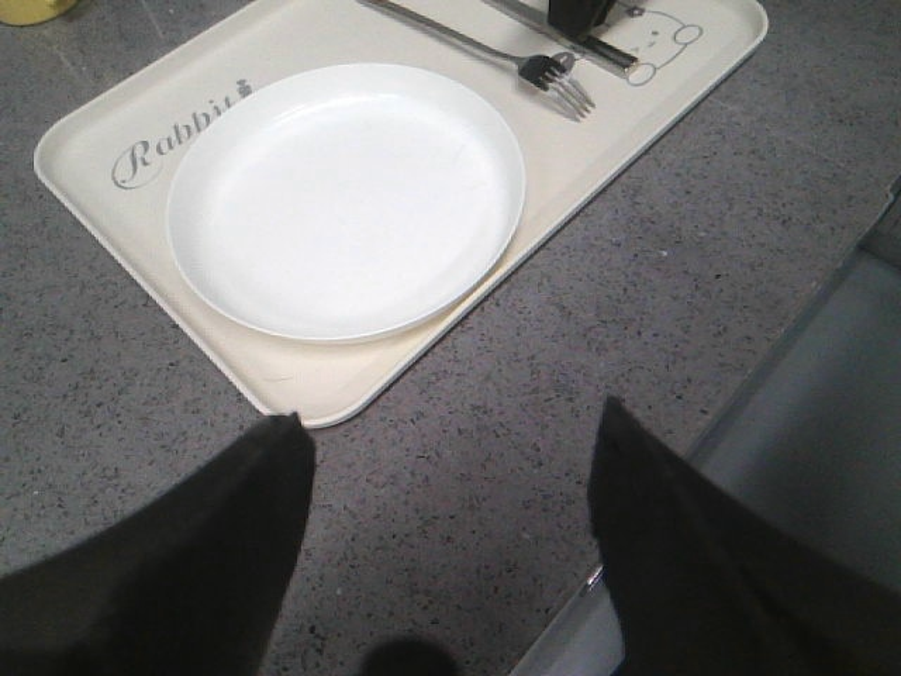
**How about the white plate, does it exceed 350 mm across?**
No.

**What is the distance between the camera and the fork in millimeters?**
397 mm.

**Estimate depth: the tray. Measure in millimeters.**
405 mm.

